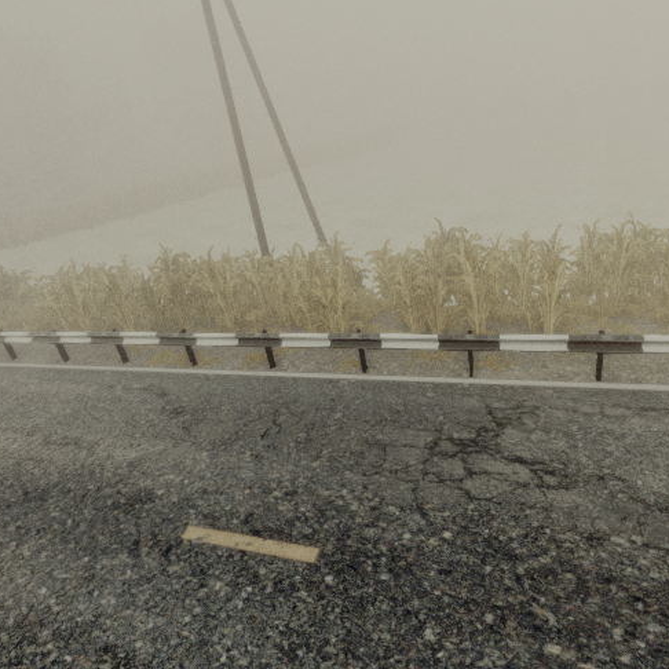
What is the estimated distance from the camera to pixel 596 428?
5.84 meters

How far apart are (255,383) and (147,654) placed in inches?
185

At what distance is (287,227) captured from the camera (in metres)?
24.3

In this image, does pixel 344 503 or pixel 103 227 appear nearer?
pixel 344 503

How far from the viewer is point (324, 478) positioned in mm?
5959

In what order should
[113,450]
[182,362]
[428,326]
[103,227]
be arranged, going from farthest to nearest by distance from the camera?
[103,227]
[182,362]
[428,326]
[113,450]

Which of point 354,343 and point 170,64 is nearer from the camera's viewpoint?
point 354,343

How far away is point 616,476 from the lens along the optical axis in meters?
5.08

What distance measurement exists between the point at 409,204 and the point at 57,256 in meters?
22.3

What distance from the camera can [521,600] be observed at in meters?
4.11

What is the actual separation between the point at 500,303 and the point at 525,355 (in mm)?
1658

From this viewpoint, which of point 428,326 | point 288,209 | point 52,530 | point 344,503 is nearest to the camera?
point 344,503

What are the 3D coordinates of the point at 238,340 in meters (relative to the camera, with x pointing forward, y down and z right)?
(8.98, 0.10, -1.90)

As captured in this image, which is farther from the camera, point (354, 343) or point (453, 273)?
point (453, 273)

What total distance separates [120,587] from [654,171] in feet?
90.6

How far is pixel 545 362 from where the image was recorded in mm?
7745

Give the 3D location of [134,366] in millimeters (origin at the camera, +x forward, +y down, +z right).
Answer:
(10339, 713, -4544)

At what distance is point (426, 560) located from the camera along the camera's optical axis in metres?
4.64

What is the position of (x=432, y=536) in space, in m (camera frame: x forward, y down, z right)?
(4.87, 2.20, 1.09)

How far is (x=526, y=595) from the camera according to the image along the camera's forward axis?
4.14 metres

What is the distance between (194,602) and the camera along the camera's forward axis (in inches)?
188

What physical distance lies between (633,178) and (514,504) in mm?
22953
